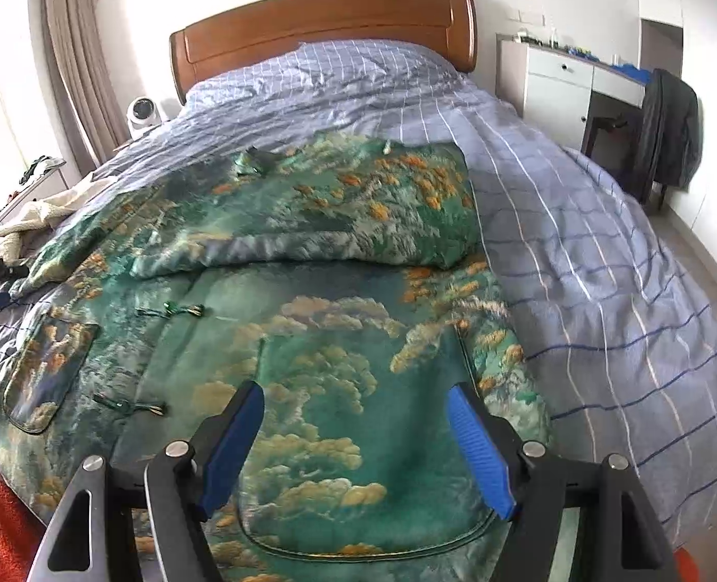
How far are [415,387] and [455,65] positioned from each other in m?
1.878

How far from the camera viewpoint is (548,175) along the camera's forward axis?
15.71 inches

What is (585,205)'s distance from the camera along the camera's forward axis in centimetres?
33.9

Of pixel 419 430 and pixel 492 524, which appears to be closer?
pixel 492 524

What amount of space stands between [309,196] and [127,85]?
2457mm

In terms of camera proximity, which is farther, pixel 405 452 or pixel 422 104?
pixel 422 104

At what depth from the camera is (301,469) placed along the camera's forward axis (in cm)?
14.5

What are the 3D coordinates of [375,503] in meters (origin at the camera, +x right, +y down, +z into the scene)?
(0.009, 0.104, 0.129)

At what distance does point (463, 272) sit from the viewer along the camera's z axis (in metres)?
0.256

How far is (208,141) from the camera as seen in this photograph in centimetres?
71.8

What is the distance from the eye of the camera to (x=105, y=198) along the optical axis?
527 millimetres

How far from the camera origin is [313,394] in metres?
0.179

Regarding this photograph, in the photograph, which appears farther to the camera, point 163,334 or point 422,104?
point 422,104

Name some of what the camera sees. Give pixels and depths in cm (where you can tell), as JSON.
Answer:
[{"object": "blue checked cover", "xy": [592, 252], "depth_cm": 27.2}, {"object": "white desk", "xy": [566, 83], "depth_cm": 109.5}, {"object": "dark coat", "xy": [669, 129]}, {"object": "wooden headboard", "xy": [324, 21]}, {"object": "cream garment", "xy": [26, 222]}, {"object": "large green jacket", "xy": [309, 314], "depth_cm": 22.6}]

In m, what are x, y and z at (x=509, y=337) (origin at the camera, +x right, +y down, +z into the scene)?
(0.101, 0.030, 0.192)

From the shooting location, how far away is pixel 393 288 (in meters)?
0.240

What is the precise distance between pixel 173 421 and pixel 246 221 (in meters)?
0.204

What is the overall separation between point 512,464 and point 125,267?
418 millimetres
